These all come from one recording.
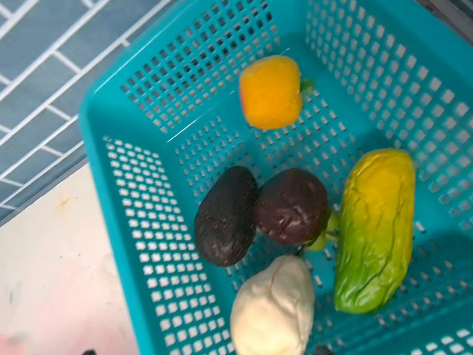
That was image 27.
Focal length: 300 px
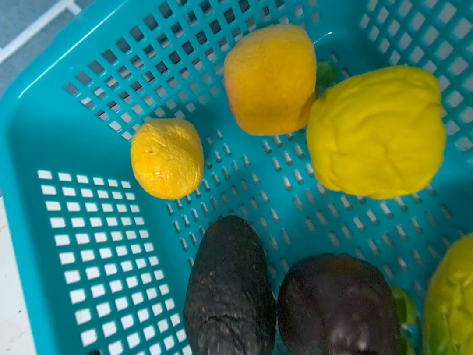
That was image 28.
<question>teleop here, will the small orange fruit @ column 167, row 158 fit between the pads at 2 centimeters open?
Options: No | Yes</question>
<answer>No</answer>
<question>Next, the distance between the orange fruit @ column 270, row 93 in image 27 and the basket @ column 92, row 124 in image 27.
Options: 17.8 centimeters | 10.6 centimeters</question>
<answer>17.8 centimeters</answer>
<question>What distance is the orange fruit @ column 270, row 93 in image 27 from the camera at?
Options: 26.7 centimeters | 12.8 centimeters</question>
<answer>26.7 centimeters</answer>
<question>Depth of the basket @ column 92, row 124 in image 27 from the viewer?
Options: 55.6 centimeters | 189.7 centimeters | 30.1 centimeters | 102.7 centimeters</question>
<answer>30.1 centimeters</answer>
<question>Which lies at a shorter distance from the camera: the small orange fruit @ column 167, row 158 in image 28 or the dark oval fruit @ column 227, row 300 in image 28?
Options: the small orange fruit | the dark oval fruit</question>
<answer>the dark oval fruit</answer>
